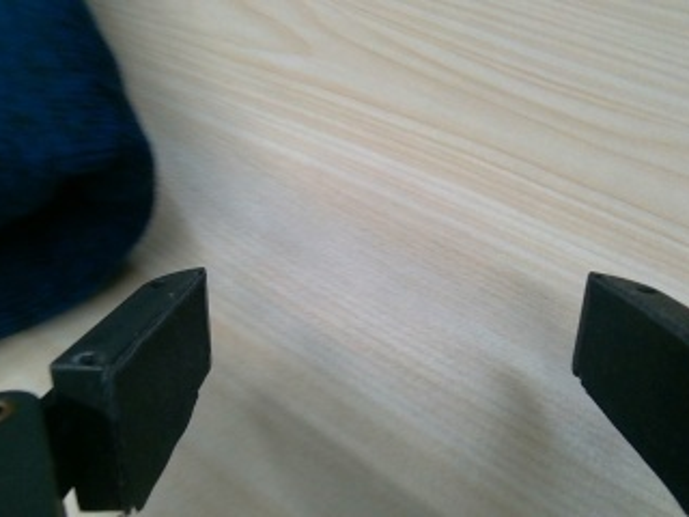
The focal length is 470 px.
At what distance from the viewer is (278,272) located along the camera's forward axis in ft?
0.441

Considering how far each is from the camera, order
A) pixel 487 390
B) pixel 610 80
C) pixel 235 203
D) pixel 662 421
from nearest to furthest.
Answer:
pixel 662 421, pixel 487 390, pixel 235 203, pixel 610 80

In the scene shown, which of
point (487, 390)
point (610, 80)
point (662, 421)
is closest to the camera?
point (662, 421)

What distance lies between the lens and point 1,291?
0.424 ft

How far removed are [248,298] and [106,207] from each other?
0.162ft

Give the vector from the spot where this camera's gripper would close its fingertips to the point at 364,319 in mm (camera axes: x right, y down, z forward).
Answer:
(-4, 10, 15)

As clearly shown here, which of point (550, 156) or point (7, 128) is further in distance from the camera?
point (550, 156)

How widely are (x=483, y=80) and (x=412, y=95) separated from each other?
28 millimetres

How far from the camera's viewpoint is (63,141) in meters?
0.127

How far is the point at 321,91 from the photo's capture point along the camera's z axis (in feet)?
0.554

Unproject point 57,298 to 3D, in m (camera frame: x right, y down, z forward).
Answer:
(-0.080, 0.011, 0.129)

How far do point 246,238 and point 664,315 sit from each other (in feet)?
0.345

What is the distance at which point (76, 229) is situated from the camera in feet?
0.443

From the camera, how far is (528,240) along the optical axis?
13.9cm

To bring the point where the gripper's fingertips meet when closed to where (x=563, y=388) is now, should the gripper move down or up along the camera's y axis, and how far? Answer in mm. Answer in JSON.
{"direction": "down", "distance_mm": 27}

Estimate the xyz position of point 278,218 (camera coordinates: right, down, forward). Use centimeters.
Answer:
(-2.0, -1.2, 14.3)

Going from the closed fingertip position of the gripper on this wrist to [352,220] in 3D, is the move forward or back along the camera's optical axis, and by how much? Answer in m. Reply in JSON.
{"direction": "forward", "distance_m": 0.030}

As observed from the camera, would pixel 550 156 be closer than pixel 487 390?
No

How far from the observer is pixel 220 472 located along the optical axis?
4.29 inches

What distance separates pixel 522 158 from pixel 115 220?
12.8cm

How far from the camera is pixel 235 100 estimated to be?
0.548 ft

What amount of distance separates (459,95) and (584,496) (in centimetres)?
12.9

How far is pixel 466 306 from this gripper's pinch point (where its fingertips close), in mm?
30

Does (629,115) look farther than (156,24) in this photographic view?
No

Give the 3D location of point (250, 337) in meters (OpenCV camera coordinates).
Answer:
(-0.025, 0.021, 0.125)

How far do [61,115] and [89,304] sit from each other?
2.13 inches

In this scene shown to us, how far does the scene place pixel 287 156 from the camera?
0.155 meters
